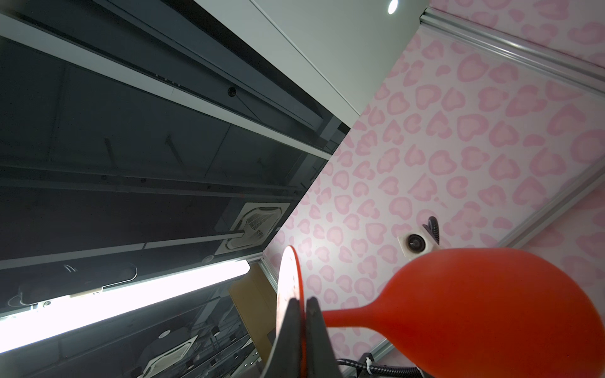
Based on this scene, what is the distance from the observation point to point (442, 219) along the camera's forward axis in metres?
0.622

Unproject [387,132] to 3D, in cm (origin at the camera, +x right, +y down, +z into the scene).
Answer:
(29.6, -18.3, 72.1)

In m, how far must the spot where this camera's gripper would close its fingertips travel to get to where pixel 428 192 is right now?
0.677

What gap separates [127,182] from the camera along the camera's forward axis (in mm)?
2022

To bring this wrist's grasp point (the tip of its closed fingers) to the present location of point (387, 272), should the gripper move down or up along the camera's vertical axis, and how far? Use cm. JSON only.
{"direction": "down", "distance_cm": 20.5}

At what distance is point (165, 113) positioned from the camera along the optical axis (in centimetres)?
215.2

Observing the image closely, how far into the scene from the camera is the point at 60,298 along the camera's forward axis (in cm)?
41.3

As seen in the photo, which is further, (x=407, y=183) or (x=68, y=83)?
(x=68, y=83)

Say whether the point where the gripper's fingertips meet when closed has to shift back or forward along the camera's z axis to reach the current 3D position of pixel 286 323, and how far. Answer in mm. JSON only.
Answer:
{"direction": "back", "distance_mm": 18}

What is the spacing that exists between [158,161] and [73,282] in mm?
2351

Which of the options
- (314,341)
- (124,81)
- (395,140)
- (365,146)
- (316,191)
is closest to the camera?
(314,341)

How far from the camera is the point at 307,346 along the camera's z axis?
2.69 inches

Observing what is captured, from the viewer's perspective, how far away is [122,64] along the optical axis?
112.0 centimetres

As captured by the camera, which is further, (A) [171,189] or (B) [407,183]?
(A) [171,189]

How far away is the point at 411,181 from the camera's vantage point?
673 millimetres

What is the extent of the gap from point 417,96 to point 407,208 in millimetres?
335

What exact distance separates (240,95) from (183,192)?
3.868ft

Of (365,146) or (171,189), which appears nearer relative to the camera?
(365,146)

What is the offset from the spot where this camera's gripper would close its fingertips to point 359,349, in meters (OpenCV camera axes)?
(0.207, 0.473, 0.646)

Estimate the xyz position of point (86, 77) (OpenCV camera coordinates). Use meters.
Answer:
(-1.680, -0.832, 1.658)

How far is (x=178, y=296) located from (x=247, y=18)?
1.526 metres

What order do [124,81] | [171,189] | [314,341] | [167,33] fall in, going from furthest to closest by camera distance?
[171,189] > [167,33] > [124,81] > [314,341]

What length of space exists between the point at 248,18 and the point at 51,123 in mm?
1782

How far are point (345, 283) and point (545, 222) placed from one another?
0.555 m

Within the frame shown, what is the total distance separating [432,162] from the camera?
2.108ft

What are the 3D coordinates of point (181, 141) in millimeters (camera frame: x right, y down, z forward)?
(-1365, -522, 2422)

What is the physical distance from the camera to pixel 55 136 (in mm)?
1764
